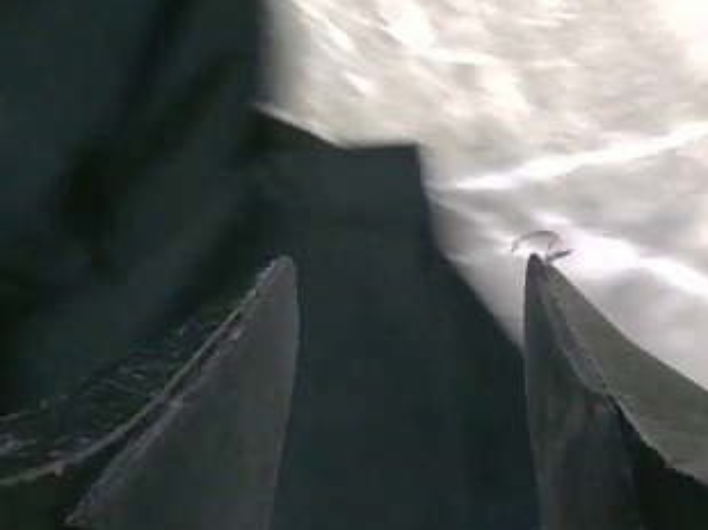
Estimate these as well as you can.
What's the distance to the point at <409, 311> from the camera position? I need it in centimetres. No need to be exact.
Answer: 23
Looking at this photo, what's the depth of the point at <562, 33>? I need it in centimetres. No need to be exact.
Answer: 22
Which of the point at <147, 439> and the point at <549, 400> is at the greater distance from the camera?
Answer: point at <549, 400>
Determine whether the point at <578, 213> is located at a distance greater than 10 cm from the camera. (Y/N)
Answer: Y.
how far between the point at <556, 83> and the point at <147, 439>
I need it in centimetres. No need to be exact.
Answer: 17
So which is further, the point at <135, 410> or the point at <556, 83>?
Answer: point at <556, 83>
